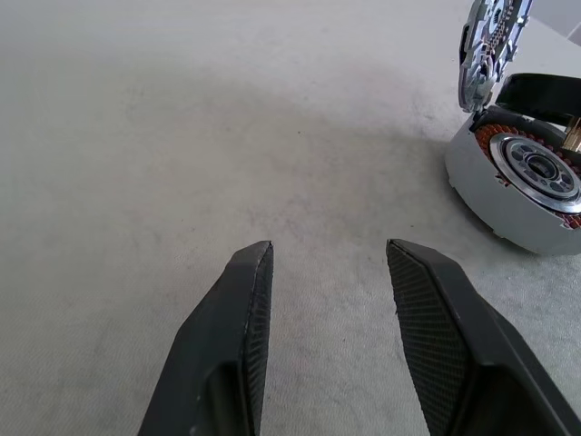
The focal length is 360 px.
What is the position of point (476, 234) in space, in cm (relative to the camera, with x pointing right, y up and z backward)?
(7.9, -0.6, -14.9)

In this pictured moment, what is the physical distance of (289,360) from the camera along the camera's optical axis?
95 millimetres

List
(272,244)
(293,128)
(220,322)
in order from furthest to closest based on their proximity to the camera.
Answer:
1. (293,128)
2. (272,244)
3. (220,322)

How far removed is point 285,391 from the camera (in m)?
0.090

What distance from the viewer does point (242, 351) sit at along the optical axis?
6.0 cm

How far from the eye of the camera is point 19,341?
8.5 cm

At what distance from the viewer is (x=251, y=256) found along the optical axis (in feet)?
0.330

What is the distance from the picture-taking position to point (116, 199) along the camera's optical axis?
0.386 ft

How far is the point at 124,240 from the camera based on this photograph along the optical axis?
4.28 inches

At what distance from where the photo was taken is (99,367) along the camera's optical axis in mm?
85

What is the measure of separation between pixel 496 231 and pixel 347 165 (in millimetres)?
67

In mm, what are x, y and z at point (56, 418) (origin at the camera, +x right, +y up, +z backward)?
(-51, -43, -77)

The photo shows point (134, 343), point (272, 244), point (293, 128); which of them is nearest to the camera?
point (134, 343)

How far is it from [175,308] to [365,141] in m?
0.117

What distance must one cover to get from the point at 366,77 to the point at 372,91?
13 mm

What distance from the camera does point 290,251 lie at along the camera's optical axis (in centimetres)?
12.0

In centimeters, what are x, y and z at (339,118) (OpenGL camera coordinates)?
(2.5, 5.1, -17.5)

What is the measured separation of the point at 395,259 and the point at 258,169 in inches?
2.58

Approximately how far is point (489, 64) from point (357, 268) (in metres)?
0.102

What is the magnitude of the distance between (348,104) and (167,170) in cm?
10.2

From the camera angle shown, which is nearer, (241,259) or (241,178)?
(241,259)

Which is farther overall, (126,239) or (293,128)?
(293,128)

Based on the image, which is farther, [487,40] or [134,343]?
[487,40]
